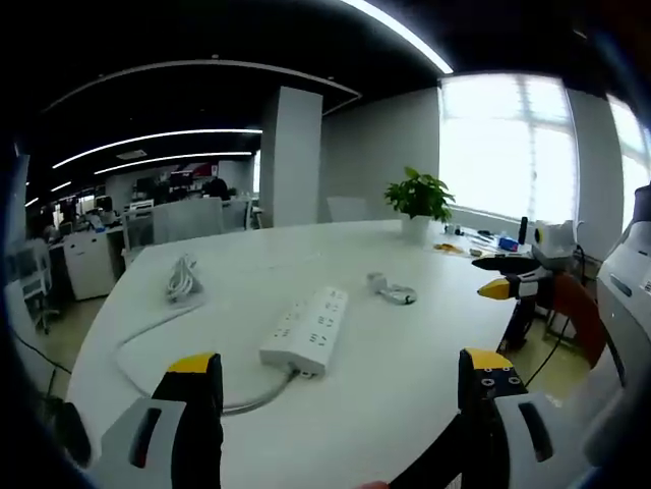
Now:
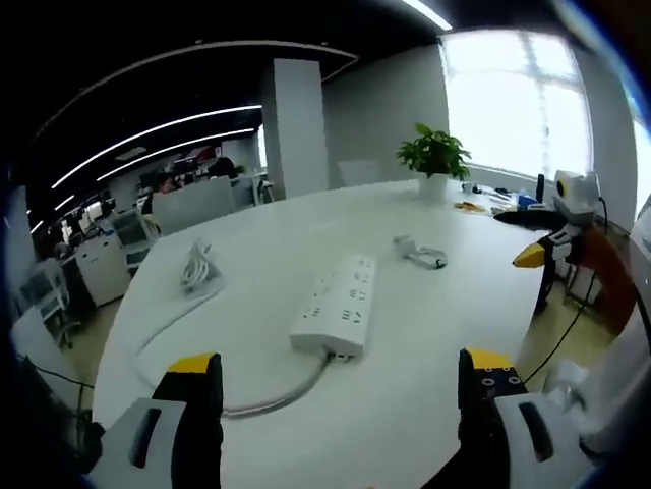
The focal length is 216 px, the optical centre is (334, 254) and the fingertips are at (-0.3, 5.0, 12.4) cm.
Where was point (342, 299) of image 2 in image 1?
[311, 324]
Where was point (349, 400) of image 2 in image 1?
[308, 412]
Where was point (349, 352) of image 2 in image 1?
[312, 371]
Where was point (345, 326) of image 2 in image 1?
[311, 347]
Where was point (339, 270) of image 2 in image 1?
[312, 299]
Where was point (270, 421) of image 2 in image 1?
[235, 423]
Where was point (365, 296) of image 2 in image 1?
[333, 324]
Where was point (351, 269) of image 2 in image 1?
[323, 299]
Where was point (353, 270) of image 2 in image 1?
[325, 300]
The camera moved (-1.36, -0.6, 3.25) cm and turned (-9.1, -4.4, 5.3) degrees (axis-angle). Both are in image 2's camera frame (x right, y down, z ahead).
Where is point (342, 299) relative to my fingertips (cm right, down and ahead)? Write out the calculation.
Same point in image 1: (311, 324)
Lens distortion: too large to triangulate
Depth ≈ 28.7 cm
Right of the camera = (x - centre x) × depth / focal length = (342 - 334) × 28.7 / 216 = 1.1 cm
Down from the camera = (y - centre y) × depth / focal length = (299 - 254) × 28.7 / 216 = 6.0 cm
Offset = (right, down, depth) - fingertips = (1.1, 6.0, 28.7) - (-0.3, 5.0, 12.4) = (1.4, 1.0, 16.3) cm
Between the fingers? no
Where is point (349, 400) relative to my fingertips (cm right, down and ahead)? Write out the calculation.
Same point in image 1: (308, 412)
Lens distortion: too large to triangulate
Depth ≈ 18.1 cm
Right of the camera ≈ 1.5 cm
Down from the camera ≈ 14.7 cm
Offset = (right, down, depth) - fingertips = (1.5, 14.7, 18.1) - (-0.3, 5.0, 12.4) = (1.8, 9.7, 5.7) cm
Between the fingers? no
